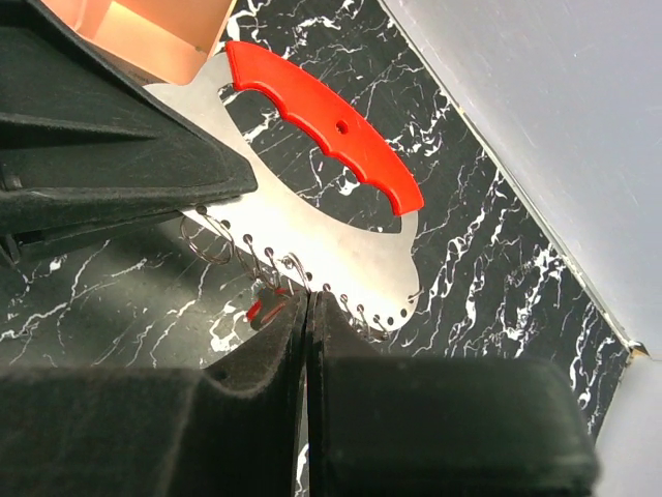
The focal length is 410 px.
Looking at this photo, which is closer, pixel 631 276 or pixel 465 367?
pixel 465 367

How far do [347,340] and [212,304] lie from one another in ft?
0.881

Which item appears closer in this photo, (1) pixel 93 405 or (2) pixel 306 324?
(1) pixel 93 405

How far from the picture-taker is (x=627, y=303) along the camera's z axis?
0.612 metres

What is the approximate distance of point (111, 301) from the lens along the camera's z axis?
30.5 cm

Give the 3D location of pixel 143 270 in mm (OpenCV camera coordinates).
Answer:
(-147, 14, 317)

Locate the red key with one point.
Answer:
[267,308]

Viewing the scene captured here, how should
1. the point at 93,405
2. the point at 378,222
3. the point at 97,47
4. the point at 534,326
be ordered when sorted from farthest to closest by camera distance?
the point at 534,326
the point at 378,222
the point at 97,47
the point at 93,405

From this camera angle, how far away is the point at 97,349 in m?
0.298

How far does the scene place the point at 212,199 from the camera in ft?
0.468

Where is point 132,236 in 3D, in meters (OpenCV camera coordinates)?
(-0.155, -0.012, 0.315)

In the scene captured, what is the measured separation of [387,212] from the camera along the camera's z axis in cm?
43.6

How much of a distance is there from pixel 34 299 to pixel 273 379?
0.955ft

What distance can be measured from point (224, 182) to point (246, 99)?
256mm

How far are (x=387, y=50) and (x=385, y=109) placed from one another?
0.231ft

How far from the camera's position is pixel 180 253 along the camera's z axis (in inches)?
13.05

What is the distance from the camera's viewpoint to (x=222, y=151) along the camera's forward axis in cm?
14.7

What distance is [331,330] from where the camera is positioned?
10.1 cm

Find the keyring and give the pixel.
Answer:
(299, 265)
